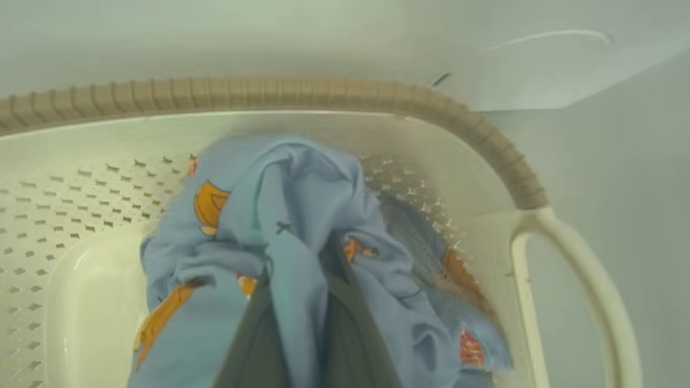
Q1. Roughly how far is pixel (22, 156) from pixel (14, 15) in the actual scene in centimeters?
A1. 5.4 centimeters.

Q2. Which has the larger depth value, pixel (22, 156) or pixel (14, 15)?
A2. Pixel (22, 156).

Q3. What's the depth of pixel (567, 248) in this frame in centimeters?
A3. 12.6 centimeters.

